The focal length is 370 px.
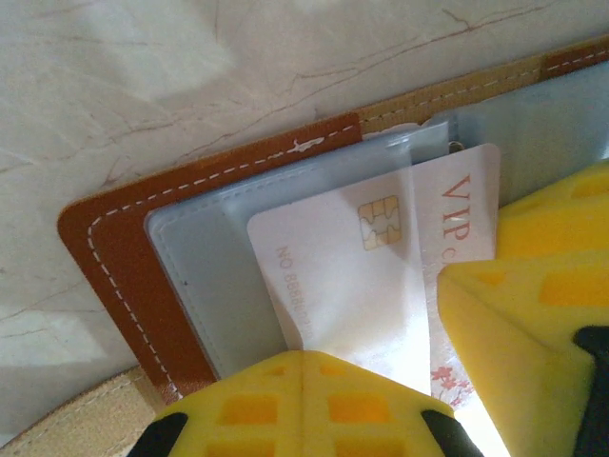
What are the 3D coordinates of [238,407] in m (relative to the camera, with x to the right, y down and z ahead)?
(-0.011, 0.033, 0.070)

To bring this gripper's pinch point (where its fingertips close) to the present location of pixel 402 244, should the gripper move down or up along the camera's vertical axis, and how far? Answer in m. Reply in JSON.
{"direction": "up", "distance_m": 0.032}

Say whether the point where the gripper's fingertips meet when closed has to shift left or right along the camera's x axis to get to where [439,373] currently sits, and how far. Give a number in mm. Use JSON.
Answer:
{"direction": "right", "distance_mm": 38}

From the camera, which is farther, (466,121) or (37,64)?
(466,121)

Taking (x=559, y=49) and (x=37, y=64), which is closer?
(x=37, y=64)

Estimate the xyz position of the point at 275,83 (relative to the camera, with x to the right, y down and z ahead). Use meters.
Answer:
(-0.004, -0.027, 0.068)

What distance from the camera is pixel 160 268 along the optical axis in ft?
0.234

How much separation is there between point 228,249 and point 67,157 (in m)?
0.032

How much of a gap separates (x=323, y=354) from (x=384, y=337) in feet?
0.054

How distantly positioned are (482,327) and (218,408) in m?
0.048

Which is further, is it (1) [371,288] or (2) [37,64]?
(1) [371,288]

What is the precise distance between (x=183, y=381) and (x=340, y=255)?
0.149 ft

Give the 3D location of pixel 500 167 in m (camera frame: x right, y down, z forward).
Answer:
(0.046, -0.014, 0.085)

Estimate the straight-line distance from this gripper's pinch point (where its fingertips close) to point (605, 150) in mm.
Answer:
94

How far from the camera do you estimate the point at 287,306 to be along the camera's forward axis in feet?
0.265

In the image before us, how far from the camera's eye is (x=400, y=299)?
8.8 cm

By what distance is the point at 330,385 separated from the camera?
72 mm

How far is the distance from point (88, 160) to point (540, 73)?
0.095m

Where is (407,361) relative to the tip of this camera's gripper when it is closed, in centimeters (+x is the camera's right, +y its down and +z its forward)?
(2.8, -0.1, 0.5)

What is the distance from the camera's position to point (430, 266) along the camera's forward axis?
8.6 centimetres

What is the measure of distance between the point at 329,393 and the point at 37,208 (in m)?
0.062

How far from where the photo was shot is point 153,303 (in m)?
0.074

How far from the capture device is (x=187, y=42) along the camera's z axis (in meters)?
0.061

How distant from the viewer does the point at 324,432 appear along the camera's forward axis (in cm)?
5.7

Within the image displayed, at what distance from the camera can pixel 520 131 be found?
83mm
